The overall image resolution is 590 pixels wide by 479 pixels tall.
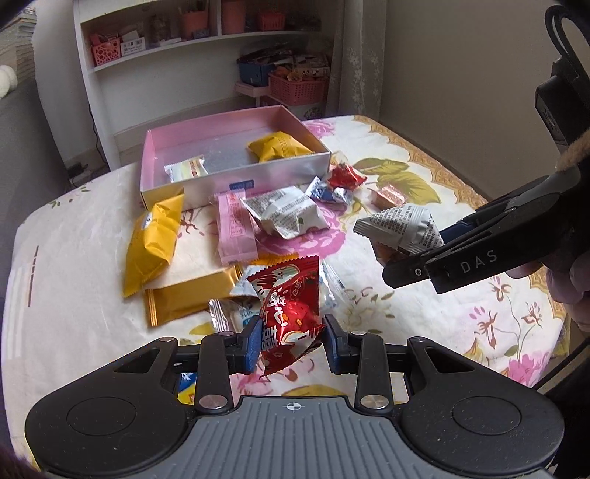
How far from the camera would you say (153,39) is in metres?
0.686

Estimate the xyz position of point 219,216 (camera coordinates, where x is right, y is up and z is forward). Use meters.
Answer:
(-0.082, 0.043, 0.290)

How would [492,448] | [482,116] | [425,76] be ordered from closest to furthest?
[492,448]
[482,116]
[425,76]

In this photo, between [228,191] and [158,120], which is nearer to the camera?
[228,191]

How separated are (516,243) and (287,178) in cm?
29.5

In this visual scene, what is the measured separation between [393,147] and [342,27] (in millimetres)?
594

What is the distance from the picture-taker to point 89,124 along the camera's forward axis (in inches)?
31.18

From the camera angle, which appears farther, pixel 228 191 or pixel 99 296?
pixel 228 191

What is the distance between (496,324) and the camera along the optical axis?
0.790 feet

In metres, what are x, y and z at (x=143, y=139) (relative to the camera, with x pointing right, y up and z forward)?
(-0.691, 0.527, 1.033)

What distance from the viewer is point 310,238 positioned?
1.007ft

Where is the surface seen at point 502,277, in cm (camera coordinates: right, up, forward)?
(27.0, -2.9, 28.4)

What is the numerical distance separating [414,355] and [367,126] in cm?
54.8

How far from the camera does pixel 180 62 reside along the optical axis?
2.888 ft

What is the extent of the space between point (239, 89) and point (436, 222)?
1.127 m

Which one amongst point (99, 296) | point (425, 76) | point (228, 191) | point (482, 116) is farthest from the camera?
point (425, 76)

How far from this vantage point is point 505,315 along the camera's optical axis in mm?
247

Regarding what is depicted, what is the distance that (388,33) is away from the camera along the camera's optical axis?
736mm

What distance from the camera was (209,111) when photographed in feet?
3.739

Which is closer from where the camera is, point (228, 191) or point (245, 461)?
point (245, 461)

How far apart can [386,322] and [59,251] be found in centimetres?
41.1

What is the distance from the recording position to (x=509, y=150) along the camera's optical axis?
630 millimetres

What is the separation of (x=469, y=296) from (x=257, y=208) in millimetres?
259
